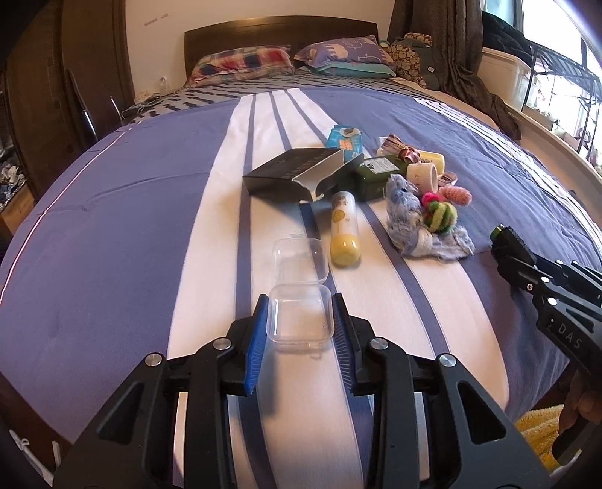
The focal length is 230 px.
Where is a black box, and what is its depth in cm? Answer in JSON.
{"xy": [300, 175], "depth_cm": 16.6}
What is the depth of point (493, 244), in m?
0.143
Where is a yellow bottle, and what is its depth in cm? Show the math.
Position in the image: (345, 252)
Endpoints: (331, 228), (357, 228)
Size in pixels = 357 - 331 = 26 px
Physical size: about 1.8 cm
Distance = focal length * physical size / size in pixels = 230 * 1.8 / 26 = 15.9 cm
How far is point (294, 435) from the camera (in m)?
0.082
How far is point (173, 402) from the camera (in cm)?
5.5
